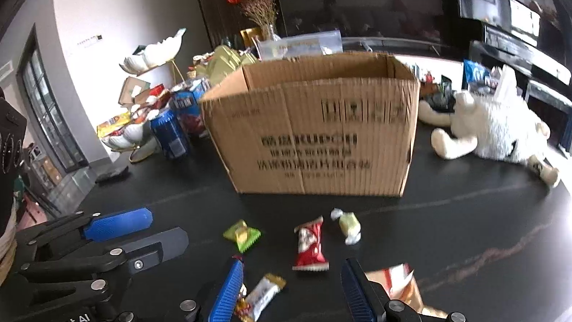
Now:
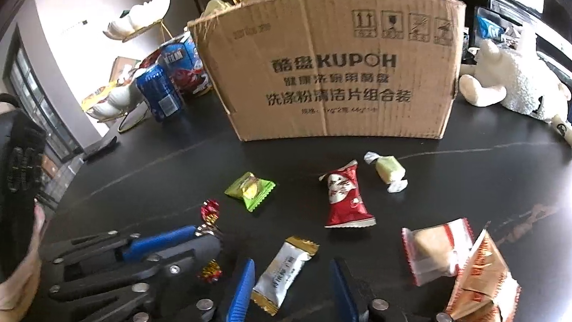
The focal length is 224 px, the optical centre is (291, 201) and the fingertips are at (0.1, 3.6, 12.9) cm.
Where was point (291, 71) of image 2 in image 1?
[276, 146]
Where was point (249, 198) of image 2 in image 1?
[240, 242]
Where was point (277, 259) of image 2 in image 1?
[256, 289]
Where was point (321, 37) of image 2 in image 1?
[297, 121]
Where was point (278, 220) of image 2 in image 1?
[260, 260]
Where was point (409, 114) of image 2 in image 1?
[370, 178]
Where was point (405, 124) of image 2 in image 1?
[367, 186]
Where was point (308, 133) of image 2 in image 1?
[290, 191]
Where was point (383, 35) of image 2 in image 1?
[346, 119]
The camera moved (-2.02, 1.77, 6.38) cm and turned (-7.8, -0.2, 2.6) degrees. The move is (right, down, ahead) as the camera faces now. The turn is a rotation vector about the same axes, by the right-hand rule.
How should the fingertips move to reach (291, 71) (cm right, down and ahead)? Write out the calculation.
Match in image 1: (276, 146)
Lens distortion: too large to triangulate
Depth by eye ≈ 16.7 cm
Right of the camera ≈ 0.0 cm
Down from the camera ≈ -11.0 cm
Offset = (right, down, depth) - fingertips = (0.0, -11.0, 16.7) - (0.1, 3.6, 12.9) = (-0.1, -14.6, 3.8) cm
Would closing now pinch that exact spot? no
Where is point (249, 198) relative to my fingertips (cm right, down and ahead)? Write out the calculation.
Match in image 1: (240, 242)
Lens distortion: too large to triangulate
Depth by eye ≈ 18.9 cm
Right of the camera = (x - centre x) * depth / focal length = (249 - 291) * 18.9 / 224 = -3.5 cm
Down from the camera = (y - centre y) * depth / focal length = (198 - 201) * 18.9 / 224 = -0.3 cm
Offset = (right, down, depth) - fingertips = (-3.5, -0.3, 18.9) - (0.1, 3.6, 12.9) = (-3.6, -3.9, 6.0) cm
Would closing now pinch that exact spot? no
